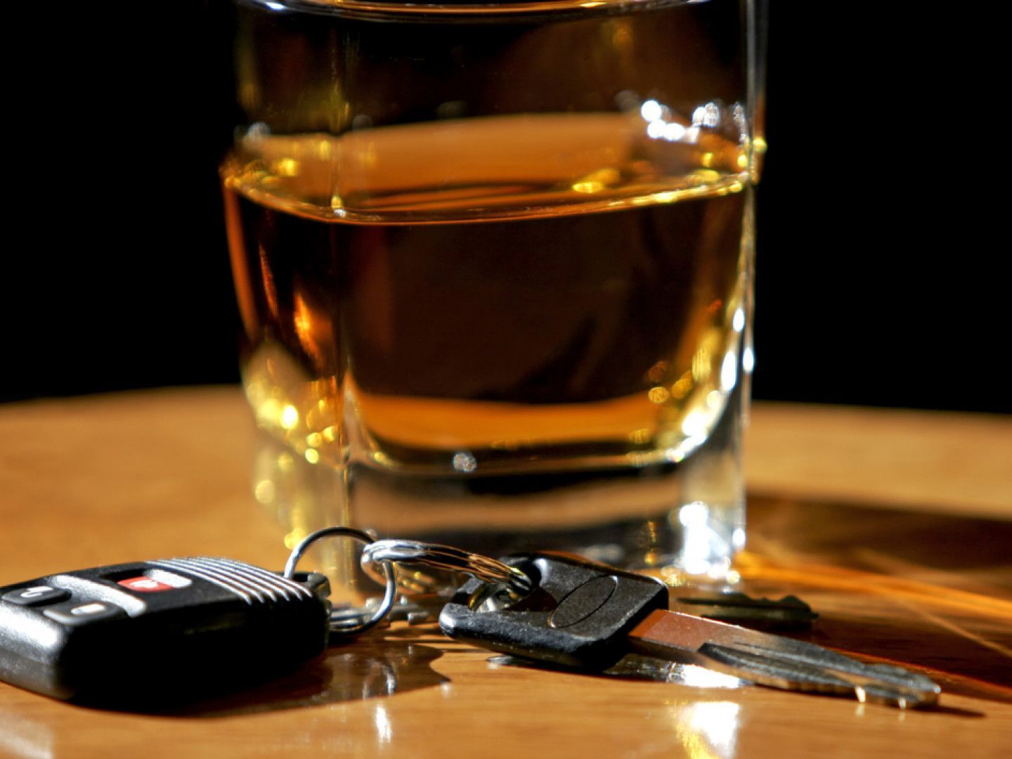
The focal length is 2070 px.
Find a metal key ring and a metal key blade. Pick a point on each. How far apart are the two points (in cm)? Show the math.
Metal key ring: pixel (446, 561), depth ≈ 30.0 cm
Metal key blade: pixel (776, 659), depth ≈ 28.0 cm
Offset in the image plane ≈ 4.7 cm
Depth offset = 30.0 − 28.0 = 2.0 cm
Distance = √(offset in the image plane² + depth offset²) = √(4.7² + 2.0²) = 5.1 cm
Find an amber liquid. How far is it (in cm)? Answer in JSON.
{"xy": [488, 296], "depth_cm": 32.7}
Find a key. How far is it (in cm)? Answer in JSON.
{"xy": [646, 627], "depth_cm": 28.8}
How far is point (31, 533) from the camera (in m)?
0.37
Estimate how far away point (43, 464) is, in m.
0.42
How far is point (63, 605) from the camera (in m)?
0.28
